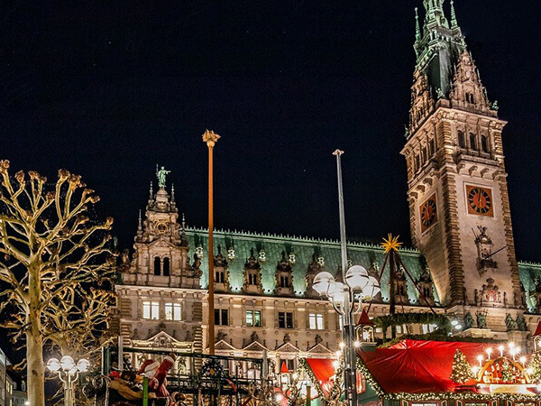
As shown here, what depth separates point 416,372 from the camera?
32970mm

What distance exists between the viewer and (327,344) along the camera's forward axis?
78041mm

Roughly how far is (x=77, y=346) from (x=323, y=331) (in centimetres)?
3068

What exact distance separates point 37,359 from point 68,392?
12.1 ft

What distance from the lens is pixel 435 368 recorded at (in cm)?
3347

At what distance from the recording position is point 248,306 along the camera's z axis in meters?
76.5

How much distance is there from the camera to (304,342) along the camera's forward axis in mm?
77058

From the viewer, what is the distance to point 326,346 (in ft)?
255

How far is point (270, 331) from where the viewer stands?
251ft

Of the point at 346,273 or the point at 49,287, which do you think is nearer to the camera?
the point at 346,273

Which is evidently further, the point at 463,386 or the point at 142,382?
the point at 463,386

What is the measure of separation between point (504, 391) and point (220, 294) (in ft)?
147

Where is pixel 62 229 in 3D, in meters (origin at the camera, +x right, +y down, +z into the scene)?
(-9.85, 1.26, 38.17)

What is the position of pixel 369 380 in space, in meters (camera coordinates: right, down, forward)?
(4.03, 7.23, 32.41)

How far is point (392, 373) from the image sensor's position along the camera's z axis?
107 feet

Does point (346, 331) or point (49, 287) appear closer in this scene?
point (346, 331)

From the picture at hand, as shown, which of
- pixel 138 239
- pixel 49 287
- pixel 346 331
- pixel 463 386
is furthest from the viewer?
pixel 138 239

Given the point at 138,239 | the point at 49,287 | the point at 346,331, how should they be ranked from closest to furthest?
the point at 346,331, the point at 49,287, the point at 138,239

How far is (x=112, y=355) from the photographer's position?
98.8 ft

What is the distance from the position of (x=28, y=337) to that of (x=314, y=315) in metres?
46.5

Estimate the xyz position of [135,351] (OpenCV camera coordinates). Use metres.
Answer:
(-4.57, 5.03, 27.23)

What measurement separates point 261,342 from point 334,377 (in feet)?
135

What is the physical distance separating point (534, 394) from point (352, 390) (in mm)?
15367
